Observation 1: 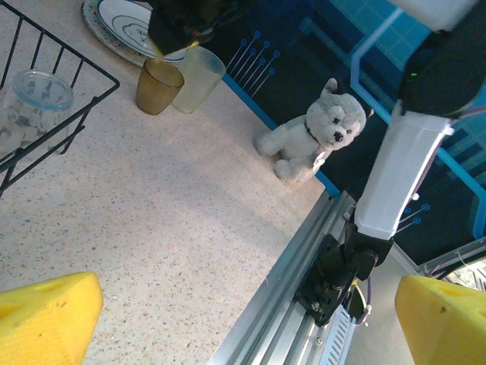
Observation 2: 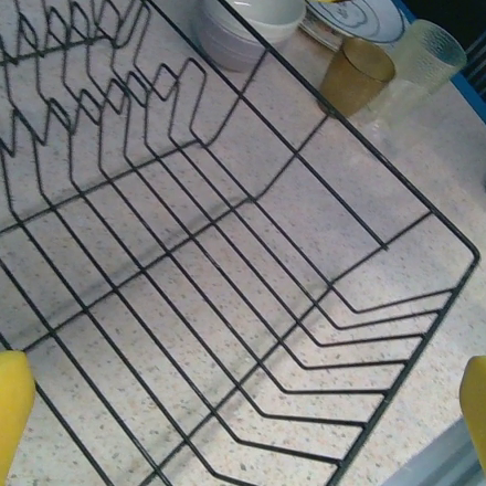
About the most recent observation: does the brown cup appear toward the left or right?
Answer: Right
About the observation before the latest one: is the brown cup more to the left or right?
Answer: Left
